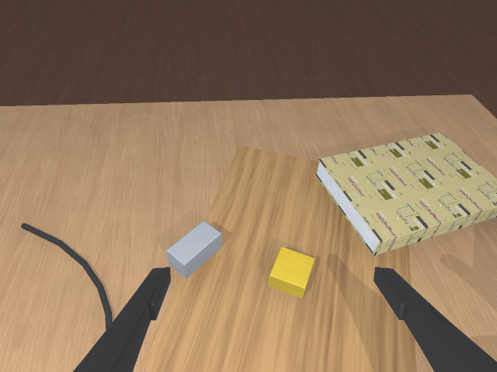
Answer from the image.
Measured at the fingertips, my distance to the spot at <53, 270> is 32.4 cm.
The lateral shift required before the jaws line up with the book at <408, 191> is 18.9 cm right.
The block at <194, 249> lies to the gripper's left.
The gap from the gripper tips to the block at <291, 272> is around 24.0 cm.
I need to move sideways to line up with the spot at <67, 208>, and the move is 22.0 cm left.
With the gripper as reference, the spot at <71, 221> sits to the left.
